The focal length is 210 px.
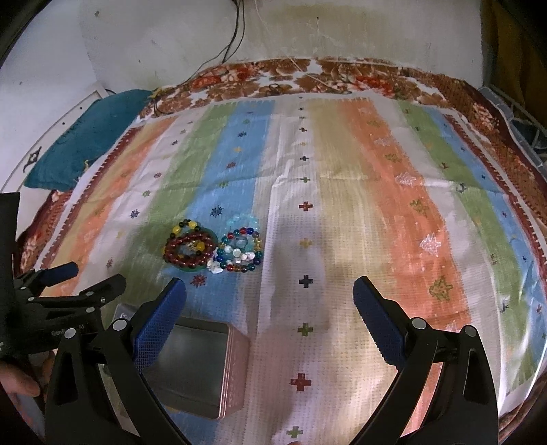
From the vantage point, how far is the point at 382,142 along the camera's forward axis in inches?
15.57

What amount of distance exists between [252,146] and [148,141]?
1.250ft

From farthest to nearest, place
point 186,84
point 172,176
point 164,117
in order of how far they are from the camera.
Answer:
point 186,84, point 164,117, point 172,176

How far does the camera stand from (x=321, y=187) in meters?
0.324

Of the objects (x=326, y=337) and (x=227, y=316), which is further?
(x=227, y=316)

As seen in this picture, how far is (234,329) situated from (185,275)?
0.138 metres

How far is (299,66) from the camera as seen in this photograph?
0.660 metres

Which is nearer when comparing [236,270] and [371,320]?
[371,320]

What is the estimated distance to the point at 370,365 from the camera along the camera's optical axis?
0.546 ft

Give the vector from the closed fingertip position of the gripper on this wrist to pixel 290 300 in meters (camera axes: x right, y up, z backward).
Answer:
(0.019, -0.050, -0.098)

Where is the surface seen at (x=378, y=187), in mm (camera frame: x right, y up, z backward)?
(174, 60, -312)

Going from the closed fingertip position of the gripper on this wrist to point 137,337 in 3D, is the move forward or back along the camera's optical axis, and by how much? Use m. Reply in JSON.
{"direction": "back", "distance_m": 0.070}

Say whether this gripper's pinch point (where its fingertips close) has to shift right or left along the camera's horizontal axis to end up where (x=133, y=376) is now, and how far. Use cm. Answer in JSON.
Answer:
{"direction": "left", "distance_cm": 4.4}

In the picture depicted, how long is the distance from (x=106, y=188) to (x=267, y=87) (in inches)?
24.21

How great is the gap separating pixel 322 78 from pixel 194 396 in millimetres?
883

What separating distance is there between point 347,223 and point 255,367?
217mm

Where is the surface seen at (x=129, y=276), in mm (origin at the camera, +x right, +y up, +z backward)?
(-224, -83, -266)

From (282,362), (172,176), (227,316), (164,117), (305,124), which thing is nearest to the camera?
(282,362)

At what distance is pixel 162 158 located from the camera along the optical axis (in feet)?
1.505

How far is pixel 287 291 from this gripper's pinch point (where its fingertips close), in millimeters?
114

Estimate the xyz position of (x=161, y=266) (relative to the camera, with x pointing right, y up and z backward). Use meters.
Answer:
(-0.166, -0.063, -0.278)

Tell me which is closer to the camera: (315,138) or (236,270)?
(236,270)

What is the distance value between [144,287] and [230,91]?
71.3 cm

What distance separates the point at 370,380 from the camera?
156mm

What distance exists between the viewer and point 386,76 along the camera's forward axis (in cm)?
58.1

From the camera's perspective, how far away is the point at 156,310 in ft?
0.250

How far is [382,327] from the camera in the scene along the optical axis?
75 mm
